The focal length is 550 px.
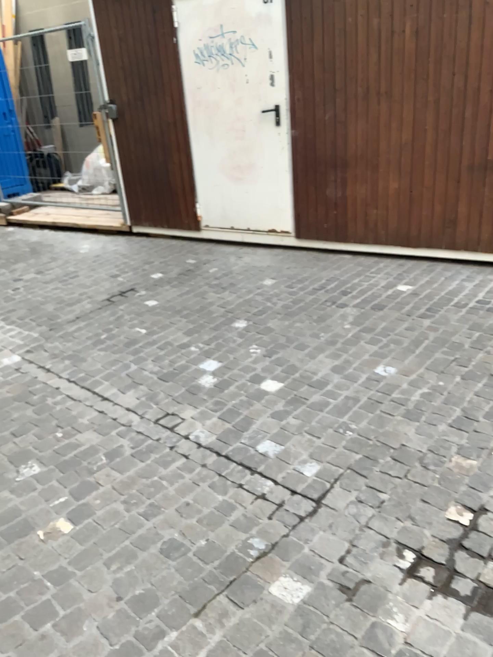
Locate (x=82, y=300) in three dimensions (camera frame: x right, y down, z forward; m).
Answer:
(-1.29, -0.17, 4.34)

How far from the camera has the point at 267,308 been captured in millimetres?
3893

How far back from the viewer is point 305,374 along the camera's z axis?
302cm

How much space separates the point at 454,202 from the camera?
4.16 meters

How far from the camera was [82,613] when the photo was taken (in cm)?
170

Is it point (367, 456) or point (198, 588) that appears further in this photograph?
point (367, 456)

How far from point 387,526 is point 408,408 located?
31.0 inches

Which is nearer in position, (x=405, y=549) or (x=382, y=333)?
(x=405, y=549)

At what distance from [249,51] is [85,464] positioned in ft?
11.7

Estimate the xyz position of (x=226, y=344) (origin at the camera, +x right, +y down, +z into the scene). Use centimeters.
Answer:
(-12, 14, 344)

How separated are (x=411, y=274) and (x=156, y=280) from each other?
2.06 meters

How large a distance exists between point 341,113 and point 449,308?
5.87ft

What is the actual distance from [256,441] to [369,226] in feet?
8.73

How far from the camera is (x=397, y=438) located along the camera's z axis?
2.44 metres

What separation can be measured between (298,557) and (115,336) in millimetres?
2199

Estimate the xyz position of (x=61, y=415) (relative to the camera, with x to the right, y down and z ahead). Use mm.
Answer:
(-942, 485, 2814)

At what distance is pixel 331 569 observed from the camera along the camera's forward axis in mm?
1823

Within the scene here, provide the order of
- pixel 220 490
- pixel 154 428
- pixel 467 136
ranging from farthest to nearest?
pixel 467 136 > pixel 154 428 > pixel 220 490

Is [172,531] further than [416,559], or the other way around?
[172,531]

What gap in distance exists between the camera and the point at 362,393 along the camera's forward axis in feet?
9.22

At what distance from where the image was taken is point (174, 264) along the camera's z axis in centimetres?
493

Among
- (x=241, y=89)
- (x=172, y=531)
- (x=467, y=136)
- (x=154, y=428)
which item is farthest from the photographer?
(x=241, y=89)

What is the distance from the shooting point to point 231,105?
4.75 metres
